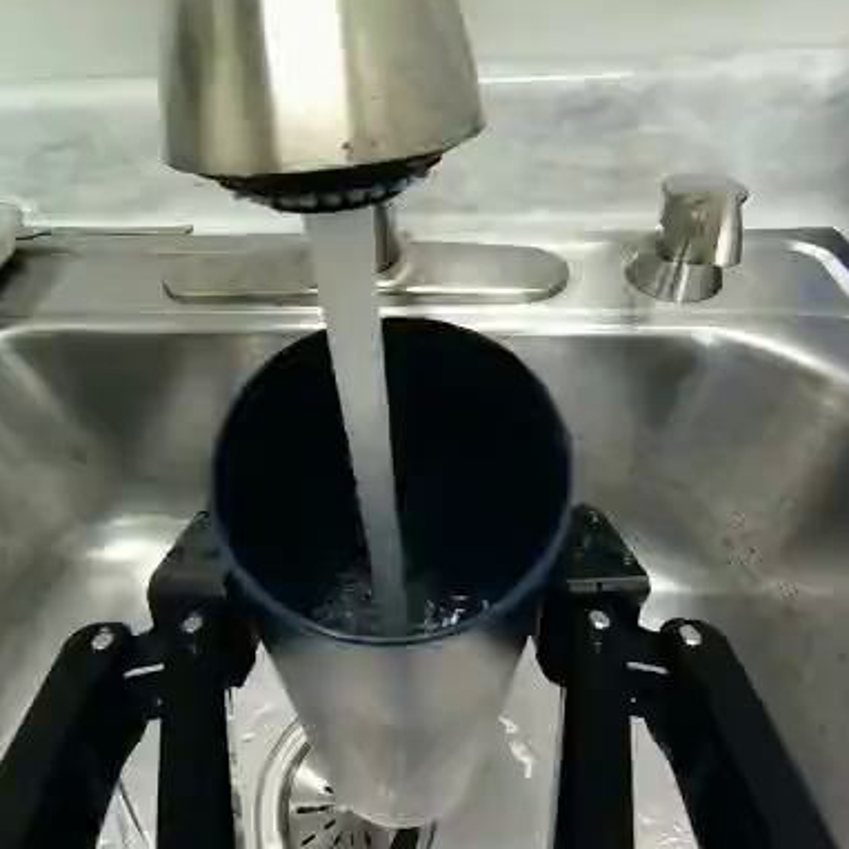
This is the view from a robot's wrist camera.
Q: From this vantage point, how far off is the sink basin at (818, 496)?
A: 27.7 cm
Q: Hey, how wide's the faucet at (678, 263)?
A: 4.4 cm
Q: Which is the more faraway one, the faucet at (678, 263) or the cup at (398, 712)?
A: the faucet
